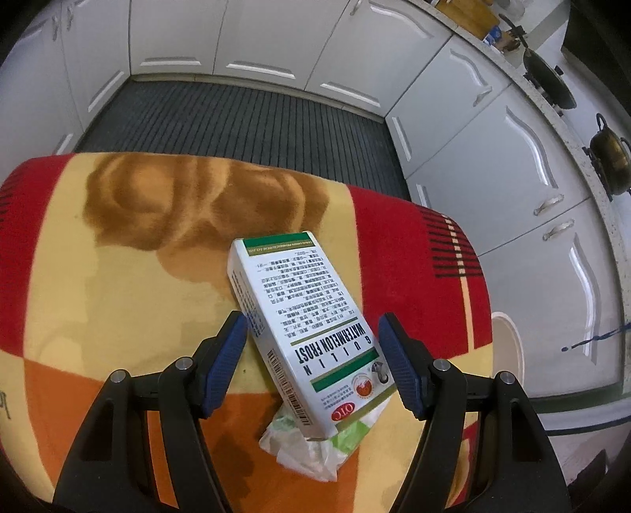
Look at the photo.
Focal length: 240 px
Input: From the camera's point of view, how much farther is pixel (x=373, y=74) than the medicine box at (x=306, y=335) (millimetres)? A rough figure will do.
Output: About 776 millimeters
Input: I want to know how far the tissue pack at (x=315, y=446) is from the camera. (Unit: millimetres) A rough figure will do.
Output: About 105 millimeters
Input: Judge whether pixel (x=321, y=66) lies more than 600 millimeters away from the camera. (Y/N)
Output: Y
